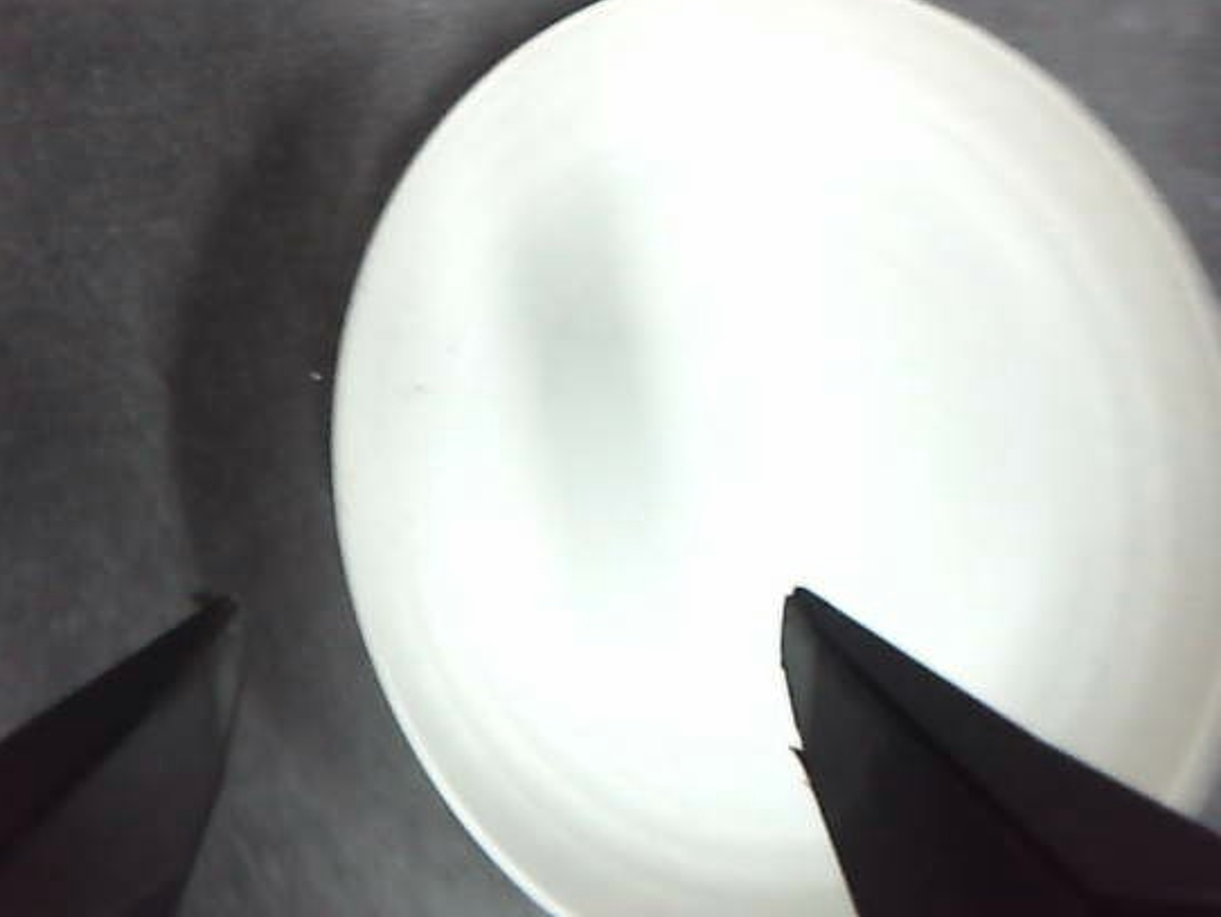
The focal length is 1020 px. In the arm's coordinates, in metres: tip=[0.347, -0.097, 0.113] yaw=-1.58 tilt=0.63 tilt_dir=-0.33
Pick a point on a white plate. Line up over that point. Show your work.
White plate: pixel (771, 444)
Going straight down, the gripper lands at: (436, 624)
Offset right in the picture ≈ 0.077 m
Offset up in the picture ≈ 0.039 m
Picture right, in the arm's axes = (cos(yaw), sin(yaw)) = (cos(-1.58), sin(-1.58)) = (-0.009, -1.000)
Picture up, in the arm's axes = (-sin(yaw), cos(yaw)) = (1.000, -0.009)
Move = offset right × picture right + offset up × picture up = 0.077 × (-0.009, -1.000) + 0.039 × (1.000, -0.009) = (0.038, -0.077) m
Target = tip + move = (0.347, -0.097) + (0.038, -0.077) = (0.385, -0.174) m
Length of the move = √(0.038² + (-0.077)²) = 0.086 m
Lined up to begin with (within 0.02 m)? 0.086 ≥ 0.02, so no
